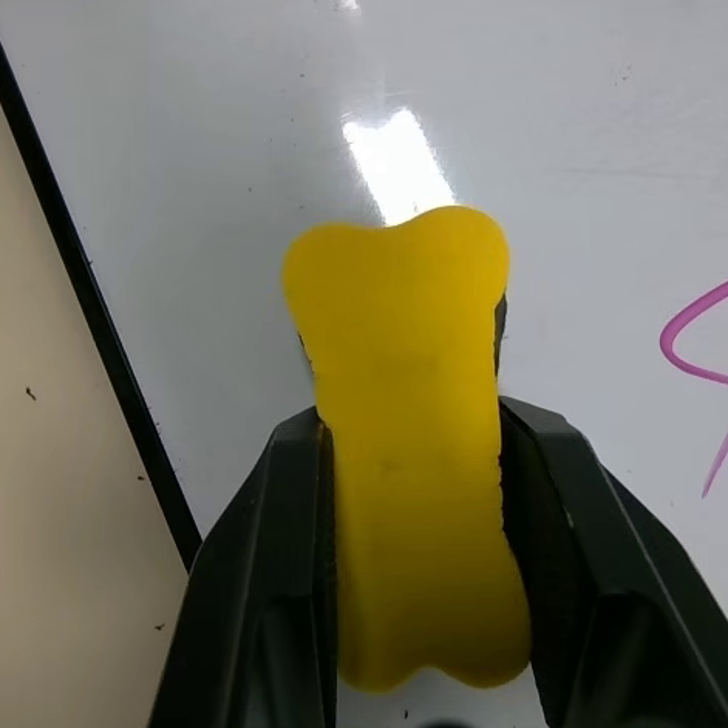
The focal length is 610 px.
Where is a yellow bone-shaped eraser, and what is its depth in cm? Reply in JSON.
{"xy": [410, 466], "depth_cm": 7.9}
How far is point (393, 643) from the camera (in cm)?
7.6
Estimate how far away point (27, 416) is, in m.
0.121
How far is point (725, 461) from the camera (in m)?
0.115
